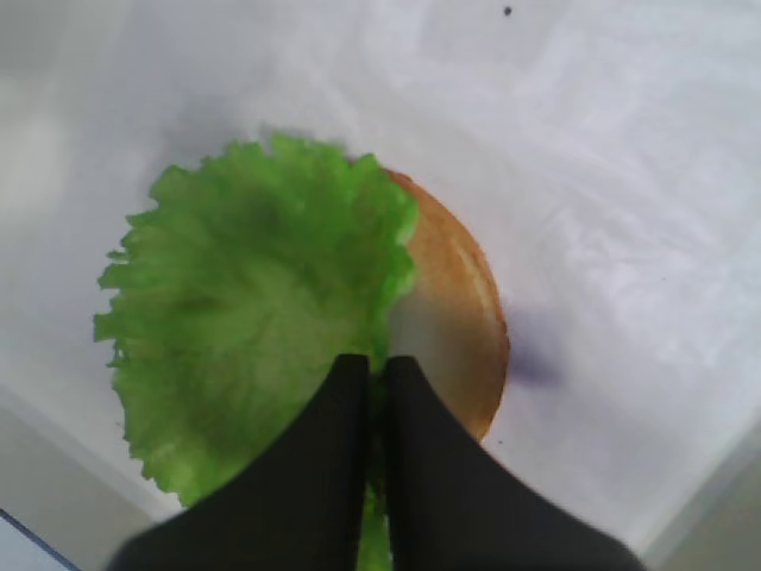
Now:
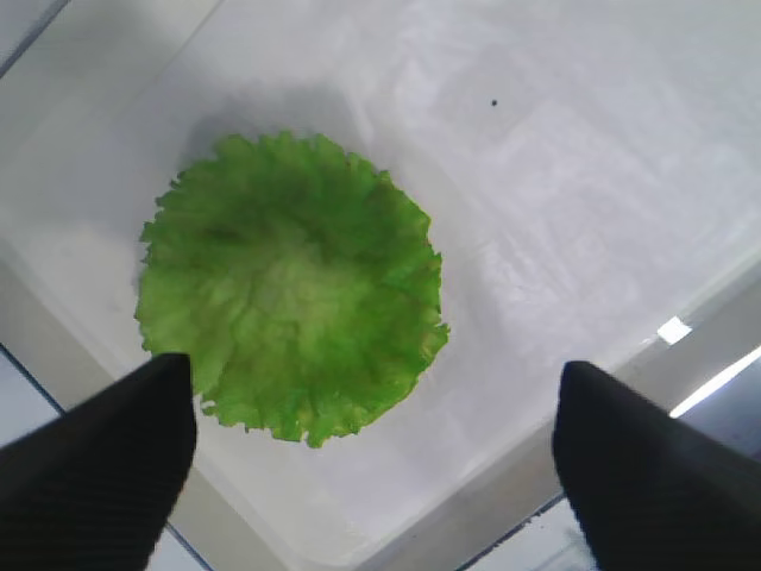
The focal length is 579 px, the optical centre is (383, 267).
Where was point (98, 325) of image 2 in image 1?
[108, 450]
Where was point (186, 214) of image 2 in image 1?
[143, 292]
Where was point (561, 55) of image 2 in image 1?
out of view
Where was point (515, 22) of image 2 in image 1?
out of view
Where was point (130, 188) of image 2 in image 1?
[93, 277]
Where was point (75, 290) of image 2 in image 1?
[73, 415]
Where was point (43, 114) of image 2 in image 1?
out of view
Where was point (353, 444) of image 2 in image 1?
hidden
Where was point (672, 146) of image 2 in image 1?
out of view
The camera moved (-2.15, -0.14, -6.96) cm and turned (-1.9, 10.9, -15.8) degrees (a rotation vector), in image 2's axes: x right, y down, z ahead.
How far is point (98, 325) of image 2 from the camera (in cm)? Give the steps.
Match in image 1: (108, 450)
Lens distortion: small
Without the rotation = (108, 450) rotated by (1.9, -10.9, 15.8) degrees = (-82, 344)
Disparity in x = -82 − 98 = -180 px
Pixels from centre = -82 − 383 = -465 px
Depth = (focal length × move right − pixels from centre × move ahead) ÷ disparity = (579 × (-2.15) − (-465) × (-6.96)) ÷ (-180) = (-1244.85 − 3236.4) ÷ (-180) = -4481.25 ÷ (-180) = 24.9 cm
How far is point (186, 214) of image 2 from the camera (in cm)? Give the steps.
Match in image 1: (143, 292)
Lens distortion: small
Without the rotation = (143, 292) rotated by (1.9, -10.9, 15.8) degrees = (7, 185)
Disparity in x = 7 − 186 = -179 px
Pixels from centre = 7 − 383 = -376 px
Depth = (focal length × move right − pixels from centre × move ahead) ÷ disparity = (579 × (-2.15) − (-376) × (-6.96)) ÷ (-179) = (-1244.85 − 2616.96) ÷ (-179) = -3861.81 ÷ (-179) = 21.6 cm
